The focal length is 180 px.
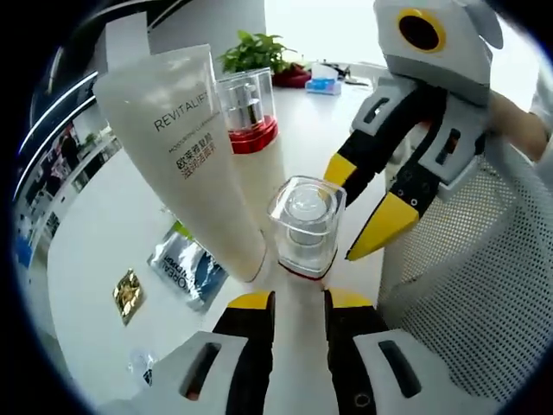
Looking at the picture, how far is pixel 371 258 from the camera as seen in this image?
0.584 feet

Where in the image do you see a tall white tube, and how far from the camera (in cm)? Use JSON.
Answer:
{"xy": [194, 156], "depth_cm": 6.3}

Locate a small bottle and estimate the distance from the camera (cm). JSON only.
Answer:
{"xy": [304, 227], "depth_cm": 7.4}

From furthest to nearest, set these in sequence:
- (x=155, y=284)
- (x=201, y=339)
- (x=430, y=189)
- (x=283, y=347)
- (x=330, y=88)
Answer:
(x=330, y=88), (x=155, y=284), (x=283, y=347), (x=430, y=189), (x=201, y=339)

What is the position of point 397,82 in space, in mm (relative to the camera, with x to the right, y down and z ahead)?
(73, -91, 88)

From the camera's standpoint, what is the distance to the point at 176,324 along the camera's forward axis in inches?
5.32

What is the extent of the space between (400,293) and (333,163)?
143 millimetres

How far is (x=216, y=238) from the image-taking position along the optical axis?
90 millimetres

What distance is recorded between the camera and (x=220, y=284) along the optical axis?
0.549ft

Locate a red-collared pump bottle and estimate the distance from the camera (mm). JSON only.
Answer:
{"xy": [251, 130], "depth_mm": 98}

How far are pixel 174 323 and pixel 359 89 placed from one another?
109.2cm

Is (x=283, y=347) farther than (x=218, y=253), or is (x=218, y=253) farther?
(x=283, y=347)

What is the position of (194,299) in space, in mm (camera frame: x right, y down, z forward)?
(-103, 89, 155)

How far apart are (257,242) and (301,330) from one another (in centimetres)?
8.8

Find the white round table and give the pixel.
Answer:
(103, 233)

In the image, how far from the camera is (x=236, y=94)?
0.264 ft

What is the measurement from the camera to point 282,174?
140 millimetres

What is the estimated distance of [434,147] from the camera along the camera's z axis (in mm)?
73

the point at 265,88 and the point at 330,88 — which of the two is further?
the point at 330,88

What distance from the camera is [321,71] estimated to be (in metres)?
0.600

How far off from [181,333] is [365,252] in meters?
0.187
